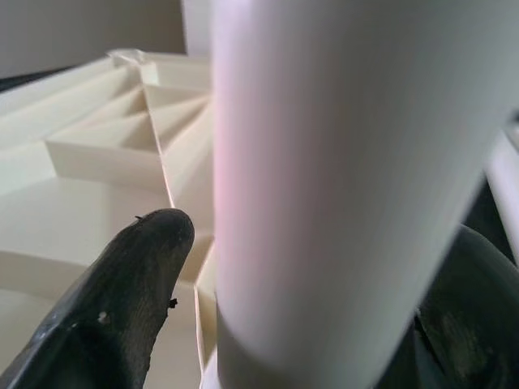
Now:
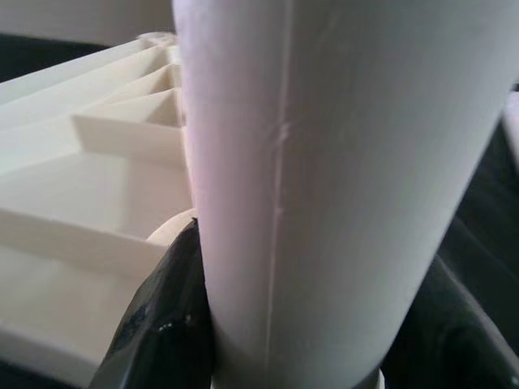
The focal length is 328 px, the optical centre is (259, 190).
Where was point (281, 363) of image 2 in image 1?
out of view
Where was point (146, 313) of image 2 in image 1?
on the gripper
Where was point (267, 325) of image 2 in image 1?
out of view
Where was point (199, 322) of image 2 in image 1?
on the gripper
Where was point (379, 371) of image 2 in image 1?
out of view
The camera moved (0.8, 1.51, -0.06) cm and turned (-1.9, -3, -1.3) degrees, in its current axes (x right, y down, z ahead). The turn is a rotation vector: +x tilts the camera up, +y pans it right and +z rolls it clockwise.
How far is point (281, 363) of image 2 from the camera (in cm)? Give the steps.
In image 1: out of view, so can't triangulate
Estimated depth ~ 5.7 cm
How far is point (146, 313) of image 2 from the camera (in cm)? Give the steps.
In image 1: it moves with the camera, so can't triangulate
Estimated depth ~ 5.8 cm
